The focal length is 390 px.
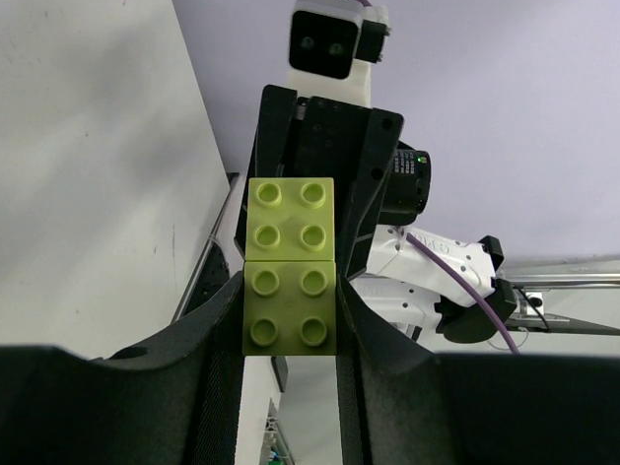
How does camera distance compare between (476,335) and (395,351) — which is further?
(476,335)

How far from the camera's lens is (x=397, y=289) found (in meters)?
0.51

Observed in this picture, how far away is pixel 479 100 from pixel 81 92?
1.817 ft

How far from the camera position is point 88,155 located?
0.35 meters

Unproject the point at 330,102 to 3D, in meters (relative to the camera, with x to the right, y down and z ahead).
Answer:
(0.013, -0.080, 0.239)

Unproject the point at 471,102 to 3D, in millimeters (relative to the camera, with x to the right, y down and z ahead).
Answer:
(259, -208, 617)

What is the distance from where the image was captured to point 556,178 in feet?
2.33

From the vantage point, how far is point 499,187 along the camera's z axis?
730 millimetres

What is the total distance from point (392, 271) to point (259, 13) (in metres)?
0.42

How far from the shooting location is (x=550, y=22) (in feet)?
1.74

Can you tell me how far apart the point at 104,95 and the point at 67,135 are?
7.4 centimetres

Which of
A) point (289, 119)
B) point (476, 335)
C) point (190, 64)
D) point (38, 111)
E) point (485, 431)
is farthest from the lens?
point (190, 64)

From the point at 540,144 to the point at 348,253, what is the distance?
24.53 inches

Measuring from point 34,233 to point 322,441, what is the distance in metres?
2.02

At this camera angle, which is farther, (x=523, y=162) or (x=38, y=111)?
(x=523, y=162)

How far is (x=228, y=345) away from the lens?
0.324ft

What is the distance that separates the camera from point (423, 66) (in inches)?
23.13

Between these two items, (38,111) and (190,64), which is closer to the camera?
(38,111)

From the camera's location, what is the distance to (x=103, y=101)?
379 millimetres

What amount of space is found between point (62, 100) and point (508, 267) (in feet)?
2.92

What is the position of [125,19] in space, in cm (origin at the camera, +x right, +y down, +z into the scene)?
(-20.3, -23.5, 42.1)

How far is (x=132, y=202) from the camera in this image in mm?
422

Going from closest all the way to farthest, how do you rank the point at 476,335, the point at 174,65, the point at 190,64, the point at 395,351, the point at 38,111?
the point at 395,351 < the point at 38,111 < the point at 476,335 < the point at 174,65 < the point at 190,64
